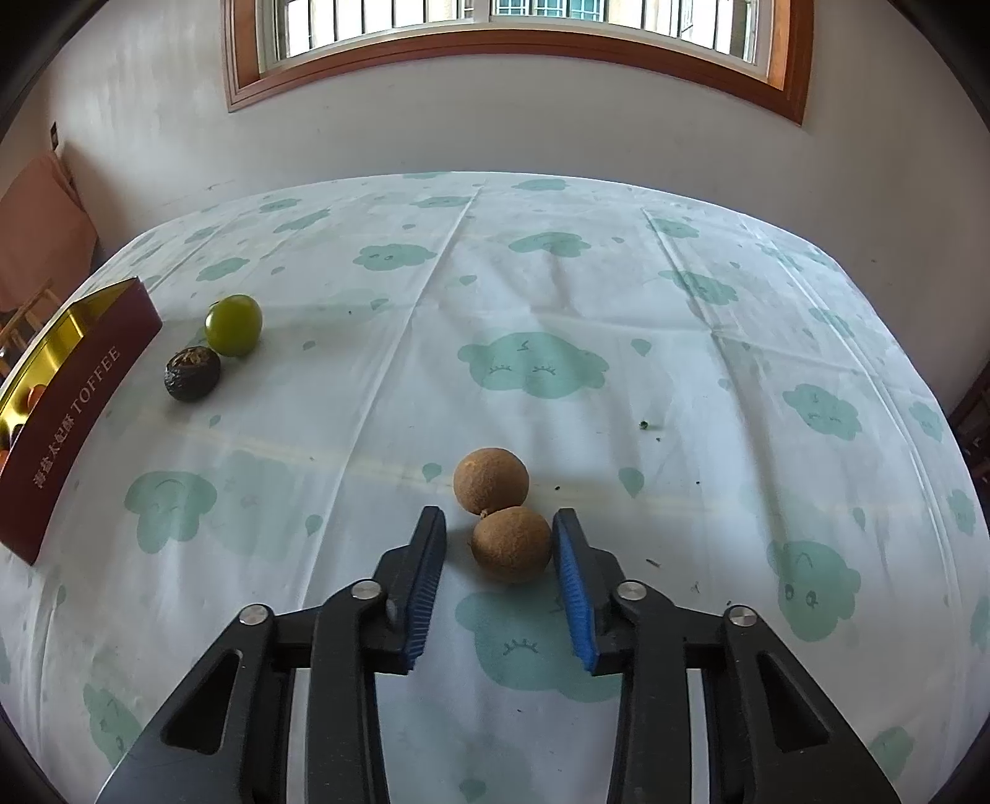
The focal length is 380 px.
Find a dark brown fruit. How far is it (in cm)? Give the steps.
Position in the image: (489, 478)
Edges: (454, 490), (526, 469)
Size in pixels = √((526 - 454)² + (490 - 469)²) = 75 px
Actual size ≈ 2.4 cm
Depth = focal length × actual size / size in pixels = 380 × 2.4 / 75 = 12.2 cm
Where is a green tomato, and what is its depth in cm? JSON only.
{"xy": [235, 316], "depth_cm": 16.6}
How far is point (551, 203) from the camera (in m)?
0.33
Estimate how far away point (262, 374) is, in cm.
17.3
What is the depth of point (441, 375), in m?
0.17
